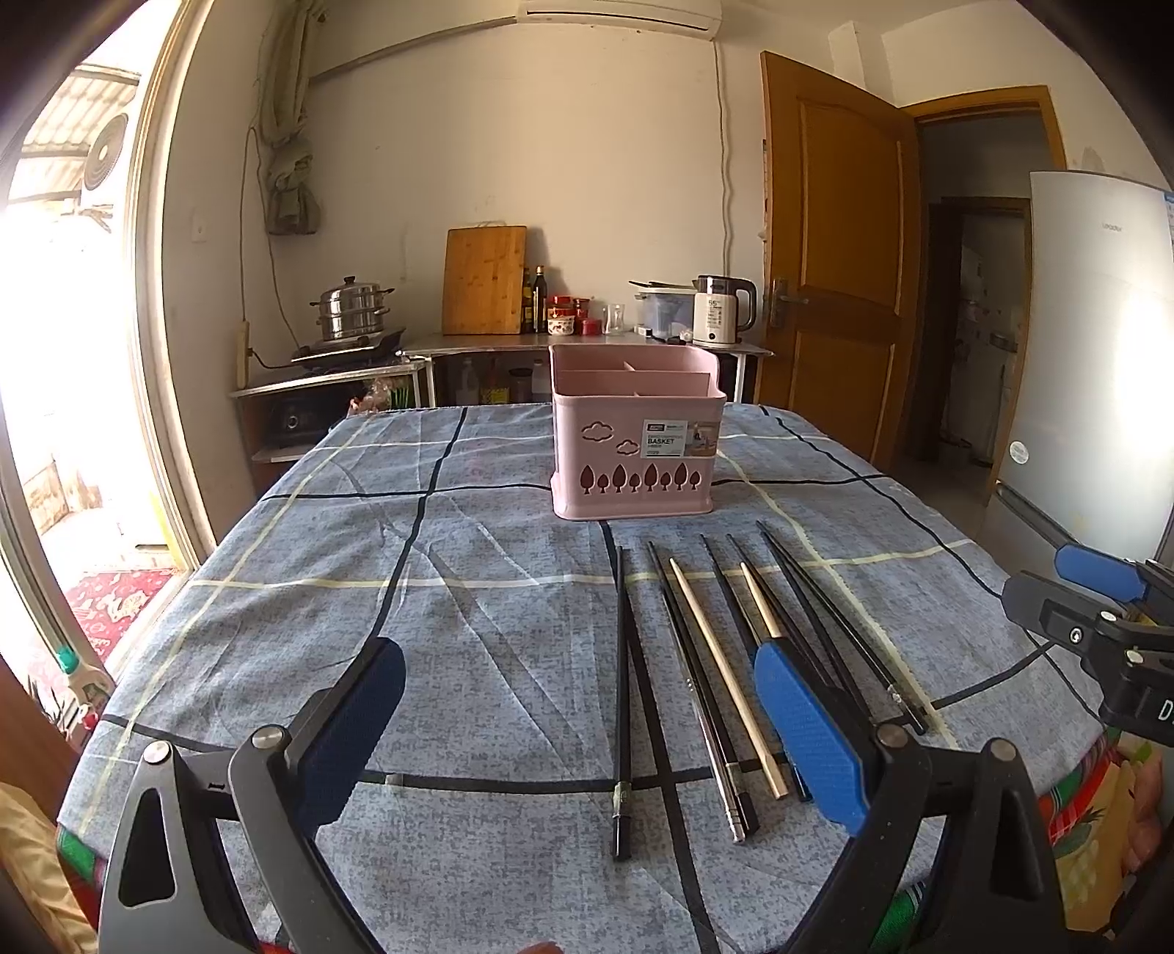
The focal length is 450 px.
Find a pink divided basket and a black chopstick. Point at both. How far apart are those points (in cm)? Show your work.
Pink divided basket: pixel (637, 412), depth ≈ 35.7 cm
Black chopstick: pixel (621, 800), depth ≈ 16.8 cm
Difference across the image ≈ 20.9 cm
Depth difference = 35.7 - 16.8 = 18.9 cm
Total distance = √(difference across the image² + depth difference²) = √(20.9² + 18.9²) = 28.2 cm
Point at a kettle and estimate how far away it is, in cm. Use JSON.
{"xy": [715, 303], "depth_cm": 126.3}
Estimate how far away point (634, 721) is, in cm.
21.2
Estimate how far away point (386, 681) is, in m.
0.10
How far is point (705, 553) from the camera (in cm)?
34.5
